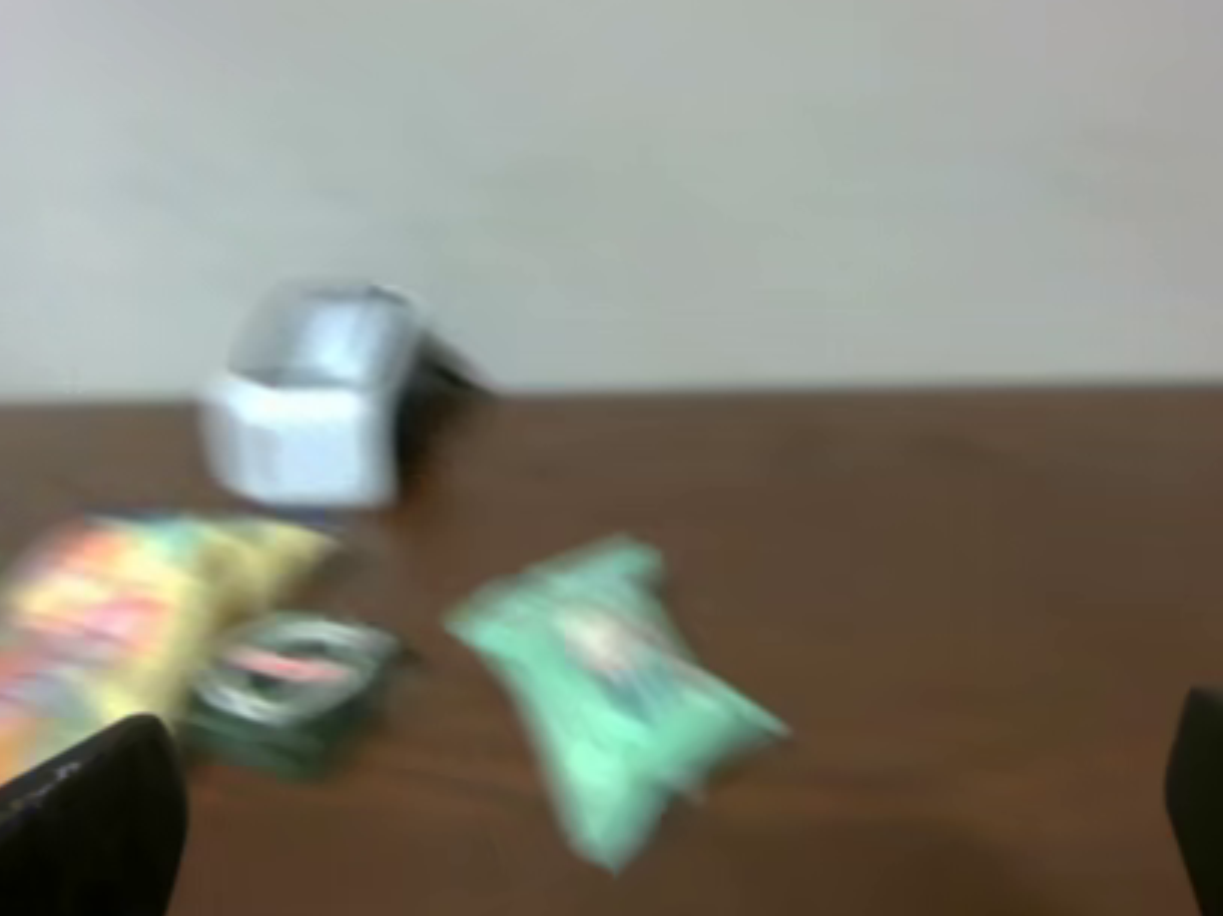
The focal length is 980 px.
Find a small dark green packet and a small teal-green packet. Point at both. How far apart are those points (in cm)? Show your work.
Small dark green packet: at (289, 683), depth ≈ 36.4 cm
Small teal-green packet: at (638, 722), depth ≈ 32.5 cm
Difference across the image ≈ 13.1 cm
Depth difference = 36.4 - 32.5 = 3.9 cm
Straight-line distance = √(difference across the image² + depth difference²) = √(13.1² + 3.9²) = 13.7 cm
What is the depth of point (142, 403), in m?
0.681
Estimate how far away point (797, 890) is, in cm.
29.8
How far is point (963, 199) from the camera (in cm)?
56.8
